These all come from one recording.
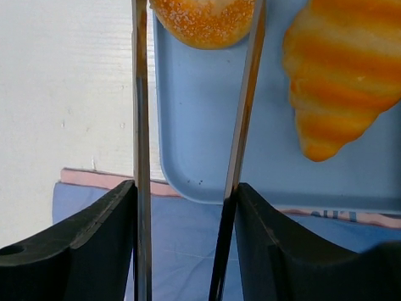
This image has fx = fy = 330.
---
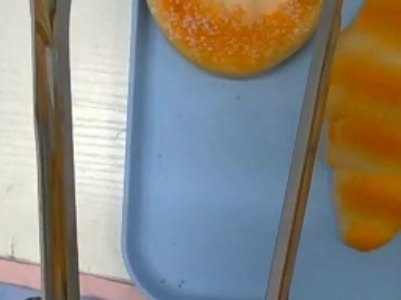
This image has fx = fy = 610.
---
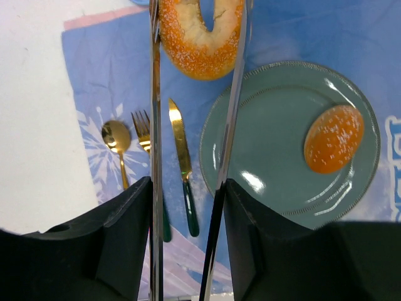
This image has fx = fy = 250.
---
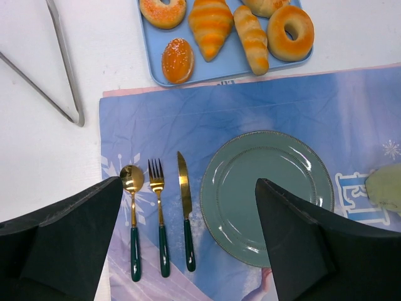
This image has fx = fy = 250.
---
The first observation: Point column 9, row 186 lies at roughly 29.2 cm from the camera.
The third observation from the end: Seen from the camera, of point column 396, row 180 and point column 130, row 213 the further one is point column 130, row 213.
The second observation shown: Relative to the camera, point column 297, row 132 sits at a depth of 29.0 cm.
